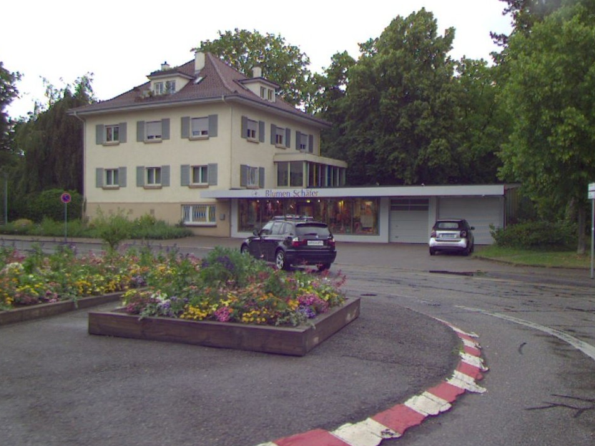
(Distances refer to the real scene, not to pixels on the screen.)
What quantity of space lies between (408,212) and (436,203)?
1.70 metres

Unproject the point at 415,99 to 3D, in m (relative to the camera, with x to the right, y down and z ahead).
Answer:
(9.10, -9.21, 48.05)

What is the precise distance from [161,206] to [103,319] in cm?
3738

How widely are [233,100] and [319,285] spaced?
114 ft

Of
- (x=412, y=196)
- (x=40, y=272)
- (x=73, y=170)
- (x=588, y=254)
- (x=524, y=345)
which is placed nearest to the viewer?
(x=524, y=345)

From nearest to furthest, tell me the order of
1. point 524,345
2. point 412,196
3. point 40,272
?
point 524,345
point 40,272
point 412,196

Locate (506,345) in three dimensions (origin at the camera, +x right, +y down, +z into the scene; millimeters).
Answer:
(2537, 1434, 7573)

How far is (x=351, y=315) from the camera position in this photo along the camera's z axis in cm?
816

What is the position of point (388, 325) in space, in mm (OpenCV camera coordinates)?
(1116, 1224, 7684)

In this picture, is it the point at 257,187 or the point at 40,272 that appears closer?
the point at 40,272

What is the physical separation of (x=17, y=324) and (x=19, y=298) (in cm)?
77

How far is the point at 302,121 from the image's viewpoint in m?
50.3

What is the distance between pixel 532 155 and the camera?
22.6m

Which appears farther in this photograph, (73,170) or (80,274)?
(73,170)

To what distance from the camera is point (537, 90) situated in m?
21.7

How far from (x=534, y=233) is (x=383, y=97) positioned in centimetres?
2356

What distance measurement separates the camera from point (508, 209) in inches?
1397

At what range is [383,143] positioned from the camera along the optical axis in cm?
4918

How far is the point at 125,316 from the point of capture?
21.7 feet

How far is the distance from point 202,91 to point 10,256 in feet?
106

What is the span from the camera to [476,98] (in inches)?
2135

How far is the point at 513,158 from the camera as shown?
22758mm

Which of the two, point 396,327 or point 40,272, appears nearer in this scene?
point 396,327
